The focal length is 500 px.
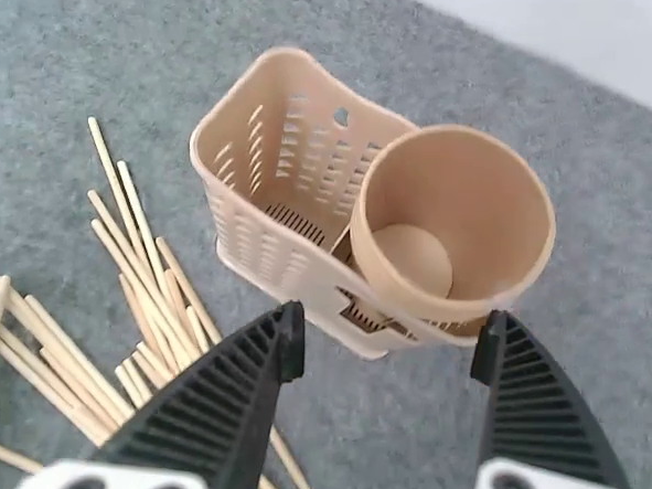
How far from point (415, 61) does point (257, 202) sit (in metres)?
0.19

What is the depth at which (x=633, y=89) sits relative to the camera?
17.29 inches

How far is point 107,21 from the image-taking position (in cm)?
38.8

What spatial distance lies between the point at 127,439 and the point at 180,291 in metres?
0.26

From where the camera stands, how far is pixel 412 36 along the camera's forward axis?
0.43m

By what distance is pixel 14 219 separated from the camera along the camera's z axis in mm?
338

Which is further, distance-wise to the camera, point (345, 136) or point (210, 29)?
point (210, 29)

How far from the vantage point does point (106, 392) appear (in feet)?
1.03

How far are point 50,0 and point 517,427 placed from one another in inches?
17.47

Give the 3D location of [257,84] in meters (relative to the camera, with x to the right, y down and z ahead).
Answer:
(-0.031, -0.072, 0.226)

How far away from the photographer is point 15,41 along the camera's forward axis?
1.222 feet

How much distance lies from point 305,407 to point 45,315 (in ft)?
0.57

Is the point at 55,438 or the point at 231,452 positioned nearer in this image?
the point at 231,452

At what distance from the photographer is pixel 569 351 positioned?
371 millimetres

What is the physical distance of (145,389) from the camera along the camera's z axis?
321 millimetres

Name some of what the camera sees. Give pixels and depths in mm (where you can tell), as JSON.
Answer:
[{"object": "basket", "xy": [270, 171], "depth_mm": 315}, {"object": "paper cup", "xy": [456, 226]}]

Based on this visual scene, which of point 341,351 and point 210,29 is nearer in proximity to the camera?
point 341,351

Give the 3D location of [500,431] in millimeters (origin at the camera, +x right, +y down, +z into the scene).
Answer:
(31, 33, 87)
